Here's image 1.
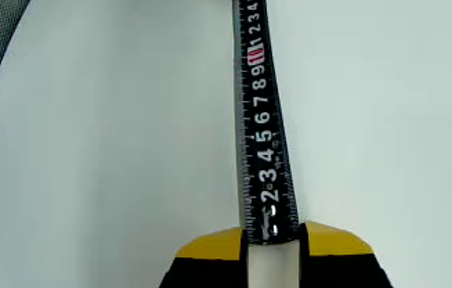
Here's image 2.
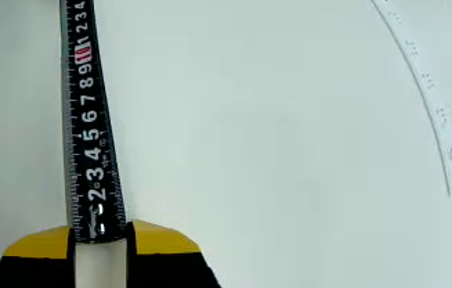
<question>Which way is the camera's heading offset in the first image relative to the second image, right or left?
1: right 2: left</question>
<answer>2</answer>
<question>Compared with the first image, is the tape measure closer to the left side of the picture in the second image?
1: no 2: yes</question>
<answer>2</answer>
